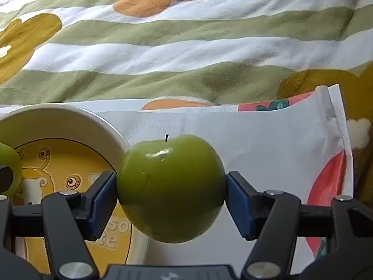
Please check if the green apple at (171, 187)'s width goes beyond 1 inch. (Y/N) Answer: Y
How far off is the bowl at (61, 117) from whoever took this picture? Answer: 25.5 centimetres, roughly.
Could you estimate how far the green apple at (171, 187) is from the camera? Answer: Roughly 12.1 centimetres.
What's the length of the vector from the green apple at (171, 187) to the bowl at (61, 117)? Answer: Somewhere around 16.2 centimetres.
